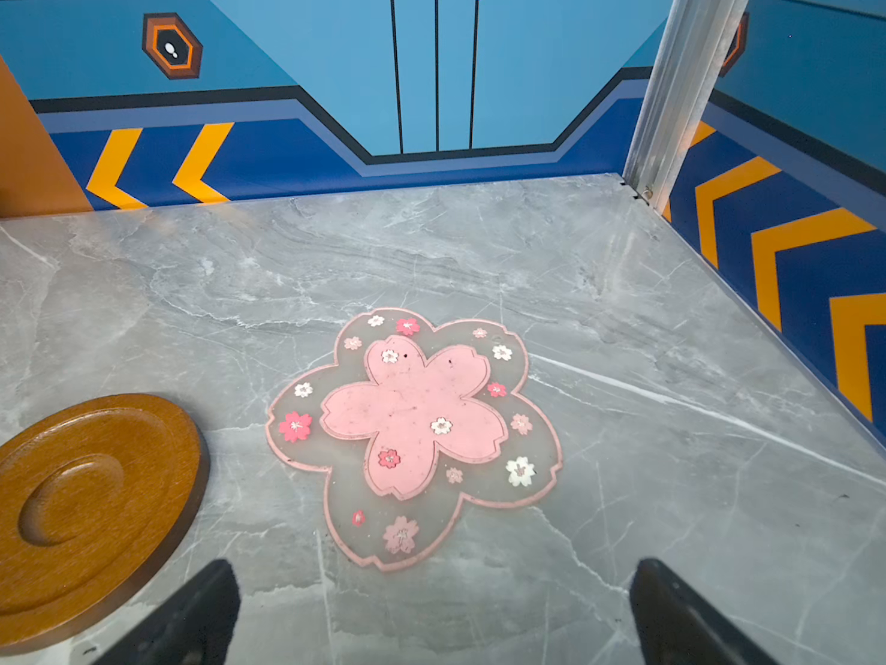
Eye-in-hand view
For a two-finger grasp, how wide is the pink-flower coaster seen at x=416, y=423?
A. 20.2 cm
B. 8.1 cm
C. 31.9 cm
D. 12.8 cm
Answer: D
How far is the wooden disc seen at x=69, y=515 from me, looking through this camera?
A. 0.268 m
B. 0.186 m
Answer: B
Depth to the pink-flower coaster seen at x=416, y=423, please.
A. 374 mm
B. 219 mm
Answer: B
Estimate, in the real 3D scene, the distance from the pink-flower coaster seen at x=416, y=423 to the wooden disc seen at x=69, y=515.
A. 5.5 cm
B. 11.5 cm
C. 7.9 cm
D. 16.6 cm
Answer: D
